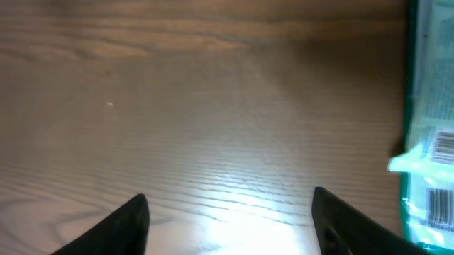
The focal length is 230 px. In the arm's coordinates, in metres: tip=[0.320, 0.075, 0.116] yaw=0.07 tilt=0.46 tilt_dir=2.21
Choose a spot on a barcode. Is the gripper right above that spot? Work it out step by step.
Barcode: pixel (442, 156)
Spot straight below the gripper: (260, 157)
Offset right in the image ≈ 0.126 m
Offset up in the image ≈ 0.013 m
Image right, in the arm's axes = (cos(yaw), sin(yaw)) = (cos(0.07), sin(0.07)) = (0.998, 0.070)
Image up, in the arm's axes = (-sin(yaw), cos(yaw)) = (-0.070, 0.998)
Move = offset right × image right + offset up × image up = 0.126 × (0.998, 0.070) + 0.013 × (-0.070, 0.998) = (0.125, 0.022) m
Target = tip + move = (0.320, 0.075) + (0.125, 0.022) = (0.445, 0.097) m
Distance to move = √(0.125² + 0.022²) = 0.127 m
Lined up (within 0.02 m)? 0.127 ≥ 0.02, so no
